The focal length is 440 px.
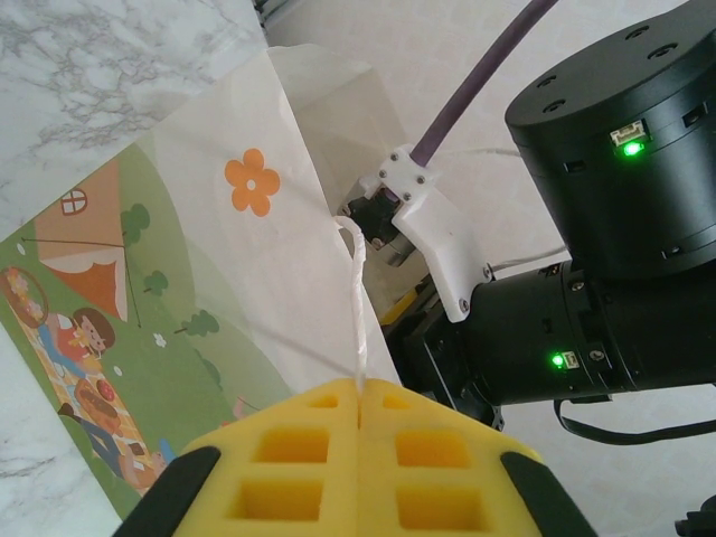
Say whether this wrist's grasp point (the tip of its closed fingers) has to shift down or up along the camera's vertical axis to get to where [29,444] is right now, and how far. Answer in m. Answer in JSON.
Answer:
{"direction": "down", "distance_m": 0.086}

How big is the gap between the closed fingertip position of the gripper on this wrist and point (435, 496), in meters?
0.038

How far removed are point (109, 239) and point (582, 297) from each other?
23.8 cm

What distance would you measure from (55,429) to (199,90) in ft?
1.268

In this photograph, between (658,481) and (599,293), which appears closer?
(599,293)

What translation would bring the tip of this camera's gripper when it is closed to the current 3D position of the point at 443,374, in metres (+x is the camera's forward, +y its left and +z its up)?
(0.077, -0.033, -0.013)

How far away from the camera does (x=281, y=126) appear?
0.184 metres

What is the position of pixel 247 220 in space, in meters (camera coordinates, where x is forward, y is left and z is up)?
(0.200, 0.049, 0.021)

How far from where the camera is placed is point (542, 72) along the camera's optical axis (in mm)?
570

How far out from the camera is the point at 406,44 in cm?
64.7

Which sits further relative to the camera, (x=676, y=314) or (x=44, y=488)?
(x=44, y=488)

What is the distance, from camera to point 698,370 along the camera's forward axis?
146mm

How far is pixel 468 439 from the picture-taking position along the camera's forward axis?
2.68 inches

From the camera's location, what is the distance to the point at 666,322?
14.4 cm

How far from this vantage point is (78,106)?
37.9 centimetres

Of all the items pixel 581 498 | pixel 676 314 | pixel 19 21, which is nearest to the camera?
pixel 676 314

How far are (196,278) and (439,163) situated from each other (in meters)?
0.508

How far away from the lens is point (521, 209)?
0.615 metres

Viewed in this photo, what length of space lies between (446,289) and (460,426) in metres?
0.117

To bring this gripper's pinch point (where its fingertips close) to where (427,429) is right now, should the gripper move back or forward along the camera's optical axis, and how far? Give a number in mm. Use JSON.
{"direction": "back", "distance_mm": 24}

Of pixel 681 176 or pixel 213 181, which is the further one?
pixel 213 181

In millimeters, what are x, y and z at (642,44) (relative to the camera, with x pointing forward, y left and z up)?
(120, -79, 62)

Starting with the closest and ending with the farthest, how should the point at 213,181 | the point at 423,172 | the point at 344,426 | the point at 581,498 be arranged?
1. the point at 344,426
2. the point at 423,172
3. the point at 213,181
4. the point at 581,498

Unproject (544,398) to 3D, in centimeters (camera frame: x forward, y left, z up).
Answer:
(18.3, -7.9, -5.5)

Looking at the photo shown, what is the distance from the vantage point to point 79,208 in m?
0.243

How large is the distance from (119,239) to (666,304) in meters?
0.253

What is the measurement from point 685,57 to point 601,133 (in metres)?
0.023
